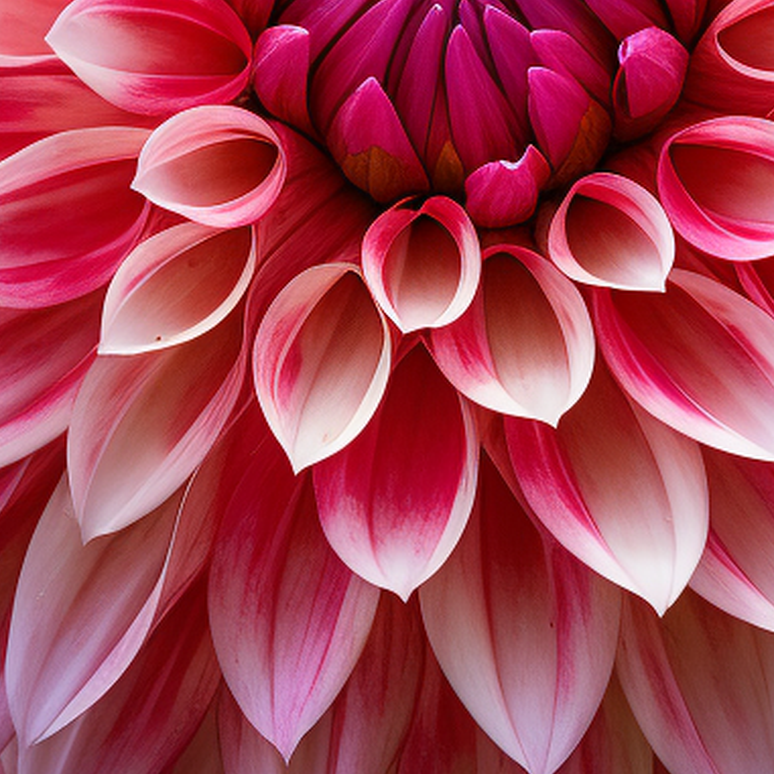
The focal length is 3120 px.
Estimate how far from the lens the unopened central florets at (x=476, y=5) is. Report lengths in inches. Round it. 12 in.
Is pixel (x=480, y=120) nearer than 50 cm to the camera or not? Yep.
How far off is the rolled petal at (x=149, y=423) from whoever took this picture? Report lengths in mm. 272 mm.
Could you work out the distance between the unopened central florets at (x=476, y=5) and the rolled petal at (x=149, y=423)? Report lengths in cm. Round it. 5 cm.
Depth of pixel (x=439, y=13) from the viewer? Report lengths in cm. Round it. 29 cm.
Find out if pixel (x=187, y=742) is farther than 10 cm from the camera Yep.
